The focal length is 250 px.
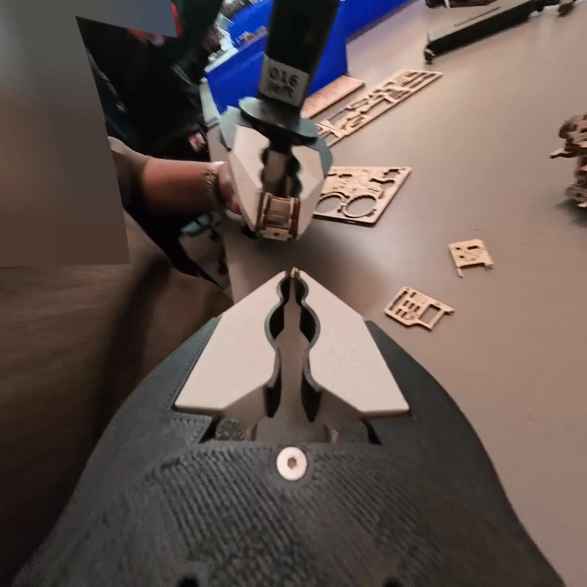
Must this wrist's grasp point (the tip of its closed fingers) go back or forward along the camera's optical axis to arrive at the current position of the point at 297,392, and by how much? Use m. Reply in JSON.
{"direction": "forward", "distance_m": 0.033}

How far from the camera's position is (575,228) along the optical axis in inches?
6.86

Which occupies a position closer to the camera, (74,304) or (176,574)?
(176,574)

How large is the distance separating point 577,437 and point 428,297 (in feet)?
0.329

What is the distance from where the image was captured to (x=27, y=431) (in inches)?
4.83

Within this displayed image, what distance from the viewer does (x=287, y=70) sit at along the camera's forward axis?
0.679ft

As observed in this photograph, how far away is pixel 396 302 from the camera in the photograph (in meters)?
0.196

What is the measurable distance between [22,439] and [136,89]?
1.162 metres

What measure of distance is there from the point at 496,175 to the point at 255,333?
27.3 cm

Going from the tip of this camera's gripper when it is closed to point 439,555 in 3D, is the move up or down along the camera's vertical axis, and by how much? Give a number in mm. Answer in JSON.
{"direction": "down", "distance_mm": 56}

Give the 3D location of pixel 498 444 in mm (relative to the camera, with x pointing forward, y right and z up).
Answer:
(130, 108, -79)

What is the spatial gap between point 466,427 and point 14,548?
202 mm

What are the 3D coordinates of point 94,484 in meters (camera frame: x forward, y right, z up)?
(0.050, -0.040, -0.039)

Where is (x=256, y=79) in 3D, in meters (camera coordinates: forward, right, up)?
(0.477, -0.072, 0.415)

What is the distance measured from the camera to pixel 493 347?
0.506 feet

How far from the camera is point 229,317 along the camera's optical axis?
95 mm

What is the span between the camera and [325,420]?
0.244 ft

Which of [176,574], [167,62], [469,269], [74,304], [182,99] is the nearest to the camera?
[176,574]

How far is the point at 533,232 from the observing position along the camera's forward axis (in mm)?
184

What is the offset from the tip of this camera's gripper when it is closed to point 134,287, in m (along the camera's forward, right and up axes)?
(0.068, -0.143, -0.009)

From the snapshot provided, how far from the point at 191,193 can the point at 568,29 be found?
1.709ft

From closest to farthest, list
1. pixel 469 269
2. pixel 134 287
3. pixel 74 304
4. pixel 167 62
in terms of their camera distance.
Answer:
pixel 74 304
pixel 469 269
pixel 134 287
pixel 167 62

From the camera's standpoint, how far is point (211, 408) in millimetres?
64

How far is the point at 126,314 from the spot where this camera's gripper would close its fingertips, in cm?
14.6

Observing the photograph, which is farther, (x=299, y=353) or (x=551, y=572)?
(x=299, y=353)

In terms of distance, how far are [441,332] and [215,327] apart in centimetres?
15.4

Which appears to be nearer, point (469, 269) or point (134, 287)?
point (469, 269)
